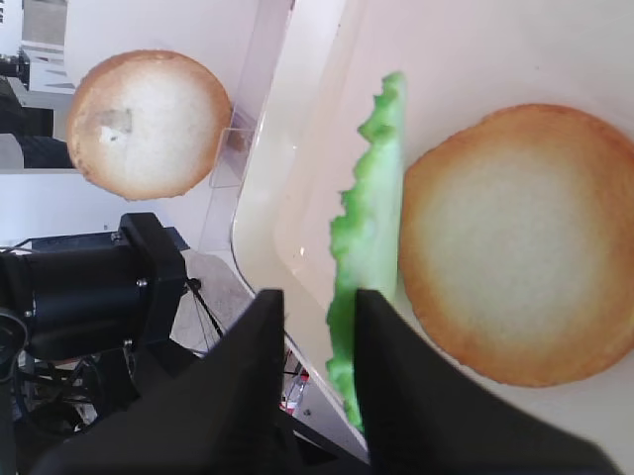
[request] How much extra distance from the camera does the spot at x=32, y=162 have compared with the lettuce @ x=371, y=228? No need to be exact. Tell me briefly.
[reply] 1011 millimeters more distance.
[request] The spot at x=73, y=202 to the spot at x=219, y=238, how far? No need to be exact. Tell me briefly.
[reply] About 685 millimeters apart.
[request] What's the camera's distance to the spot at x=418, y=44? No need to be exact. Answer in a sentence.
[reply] It's 212 millimeters away.
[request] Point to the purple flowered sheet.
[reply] I can't answer that: there isn't a purple flowered sheet in the photo.
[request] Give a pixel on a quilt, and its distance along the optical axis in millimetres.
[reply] I can't find the quilt in this picture.
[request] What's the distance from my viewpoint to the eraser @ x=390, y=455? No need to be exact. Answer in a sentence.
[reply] I'd need a view that shows the eraser, and this one doesn't.
